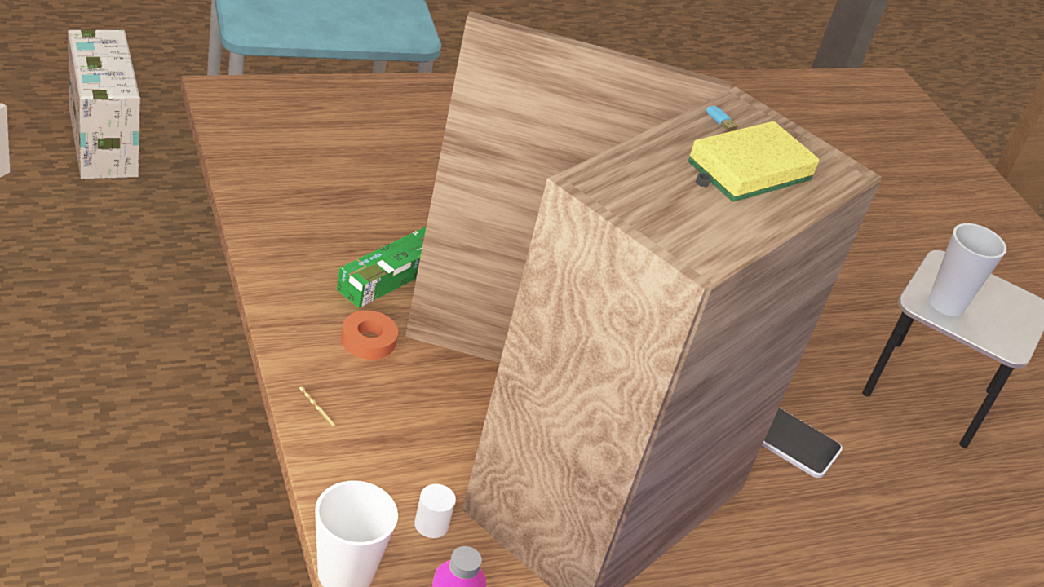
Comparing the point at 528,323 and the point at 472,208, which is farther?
the point at 472,208

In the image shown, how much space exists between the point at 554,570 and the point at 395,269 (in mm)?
491

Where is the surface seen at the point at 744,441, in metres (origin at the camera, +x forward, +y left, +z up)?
(1.540, -0.249, -0.166)

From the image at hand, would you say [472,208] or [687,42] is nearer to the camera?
[472,208]

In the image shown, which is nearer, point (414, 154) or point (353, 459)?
point (353, 459)

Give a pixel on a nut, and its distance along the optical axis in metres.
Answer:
(703, 179), 1.290 metres

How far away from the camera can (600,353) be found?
50.93 inches

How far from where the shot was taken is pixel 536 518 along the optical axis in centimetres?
146.0

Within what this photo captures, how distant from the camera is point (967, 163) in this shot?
235.2cm

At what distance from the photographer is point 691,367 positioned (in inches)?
49.41

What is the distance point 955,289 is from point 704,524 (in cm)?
43.7

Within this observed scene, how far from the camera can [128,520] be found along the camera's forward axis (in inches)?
91.35

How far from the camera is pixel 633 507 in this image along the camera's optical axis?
4.491 ft

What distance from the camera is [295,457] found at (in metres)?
1.558

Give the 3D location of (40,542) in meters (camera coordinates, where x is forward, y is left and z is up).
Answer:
(2.253, 0.788, -0.408)

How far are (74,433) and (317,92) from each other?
0.799 meters

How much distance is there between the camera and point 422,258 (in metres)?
1.660

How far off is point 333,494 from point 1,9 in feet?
8.054
